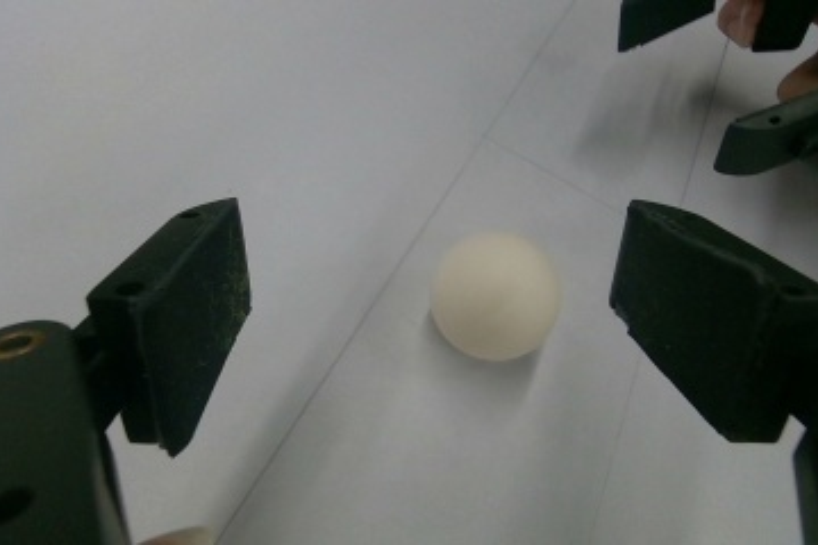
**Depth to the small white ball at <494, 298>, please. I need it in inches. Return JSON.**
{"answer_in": 5.4}

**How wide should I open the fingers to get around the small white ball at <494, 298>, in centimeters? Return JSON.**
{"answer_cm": 3.8}

